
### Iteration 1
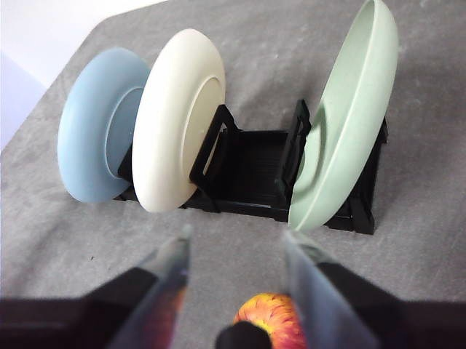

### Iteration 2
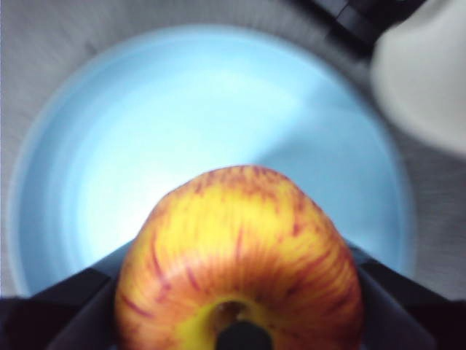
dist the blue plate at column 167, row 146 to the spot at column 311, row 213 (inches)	4.5
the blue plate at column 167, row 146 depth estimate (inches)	7.3
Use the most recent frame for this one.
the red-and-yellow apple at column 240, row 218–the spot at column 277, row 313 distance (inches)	1.0
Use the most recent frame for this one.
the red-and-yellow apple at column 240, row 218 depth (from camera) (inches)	3.2
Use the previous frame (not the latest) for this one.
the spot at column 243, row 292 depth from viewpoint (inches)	13.3
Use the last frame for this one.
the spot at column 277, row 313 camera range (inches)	3.3
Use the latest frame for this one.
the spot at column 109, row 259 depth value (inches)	4.4
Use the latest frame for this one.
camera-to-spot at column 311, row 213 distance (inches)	3.5
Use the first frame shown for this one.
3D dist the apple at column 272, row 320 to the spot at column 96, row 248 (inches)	12.2
